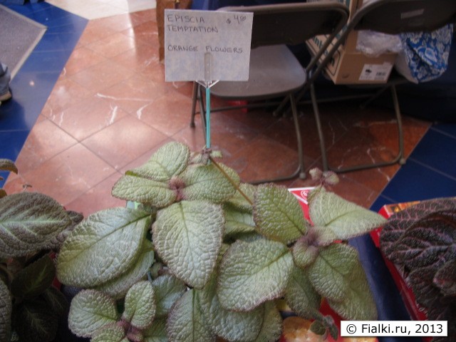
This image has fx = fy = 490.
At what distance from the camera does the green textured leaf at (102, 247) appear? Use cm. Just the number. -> 43.3
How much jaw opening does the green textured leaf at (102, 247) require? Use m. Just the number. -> 0.058
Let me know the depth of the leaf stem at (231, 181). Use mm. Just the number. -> 457
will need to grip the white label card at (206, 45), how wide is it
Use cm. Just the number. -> 7.7
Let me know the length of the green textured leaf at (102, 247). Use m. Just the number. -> 0.098
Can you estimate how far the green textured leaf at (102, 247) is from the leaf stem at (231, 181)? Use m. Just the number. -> 0.130
